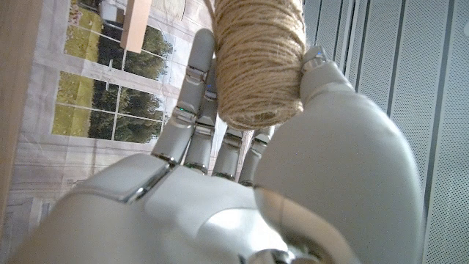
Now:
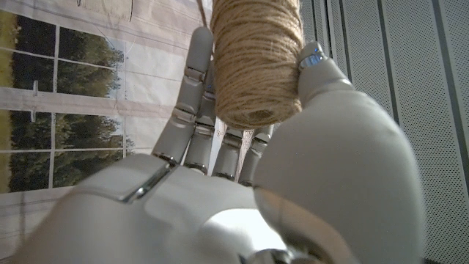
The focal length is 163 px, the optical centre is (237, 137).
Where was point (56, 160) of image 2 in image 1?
[117, 121]
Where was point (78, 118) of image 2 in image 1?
[135, 93]
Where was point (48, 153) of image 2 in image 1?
[113, 115]
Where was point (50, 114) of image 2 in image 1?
[118, 86]
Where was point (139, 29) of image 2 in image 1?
[187, 27]
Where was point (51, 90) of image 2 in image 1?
[120, 68]
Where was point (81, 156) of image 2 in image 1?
[134, 121]
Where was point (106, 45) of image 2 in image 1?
[161, 38]
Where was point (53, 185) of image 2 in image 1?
[114, 139]
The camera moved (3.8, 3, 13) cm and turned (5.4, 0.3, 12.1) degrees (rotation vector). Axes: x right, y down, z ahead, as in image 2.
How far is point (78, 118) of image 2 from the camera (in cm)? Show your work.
In image 1: (135, 93)
Lens distortion: small
Without the rotation = (135, 93) rotated by (-5.4, -0.3, -12.1) degrees = (130, 131)
Shift in x = 130 - 78 = 52 px
Pixels from centre = 130 - 237 = -107 px
Depth = (focal length * move right - pixels from centre * move ahead) / shift = (163 * 3.8 - (-107) * 13) / 52 = (619.4 - (-1391)) / 52 = 2010.4 / 52 = 38.7 cm
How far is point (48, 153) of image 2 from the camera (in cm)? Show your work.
In image 1: (113, 115)
Lens distortion: small
Without the rotation = (113, 115) rotated by (-5.4, -0.3, -12.1) degrees = (111, 157)
Shift in x = 111 - 48 = 63 px
Pixels from centre = 111 - 237 = -126 px
Depth = (focal length * move right - pixels from centre * move ahead) / shift = (163 * 3.8 - (-126) * 13) / 63 = (619.4 - (-1638)) / 63 = 2257.4 / 63 = 35.8 cm
